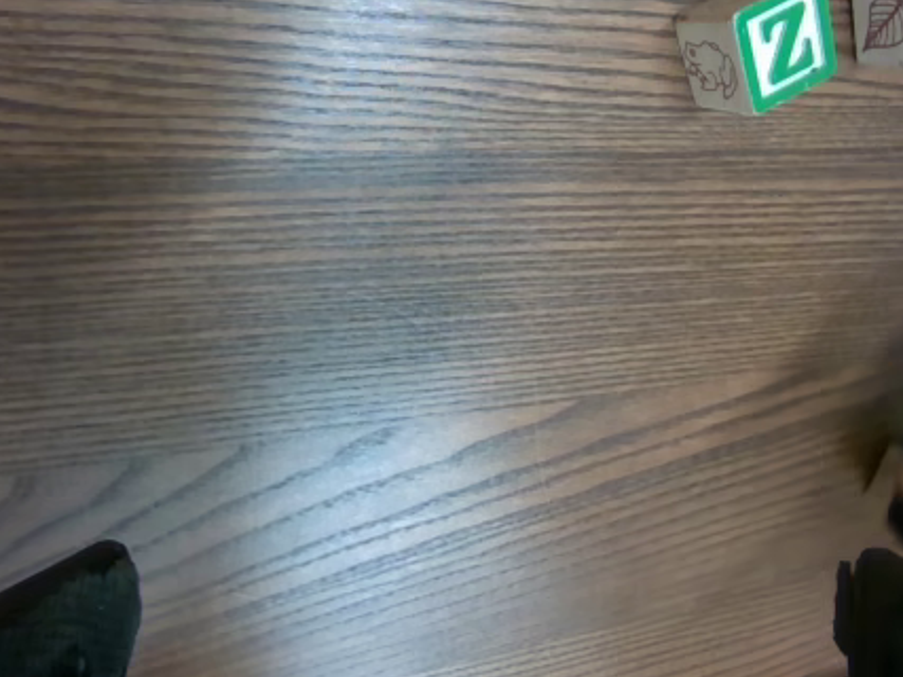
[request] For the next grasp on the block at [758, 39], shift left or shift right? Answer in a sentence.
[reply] For alignment with the block at [758, 39], the direction of travel is right.
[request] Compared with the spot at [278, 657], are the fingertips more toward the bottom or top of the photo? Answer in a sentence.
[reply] The fingertips are closer to the top edge than the spot at [278, 657].
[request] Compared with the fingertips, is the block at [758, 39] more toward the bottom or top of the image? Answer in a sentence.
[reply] The block at [758, 39] is closer to the top edge than the fingertips.
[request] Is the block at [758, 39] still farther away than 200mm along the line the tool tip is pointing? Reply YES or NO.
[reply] NO.
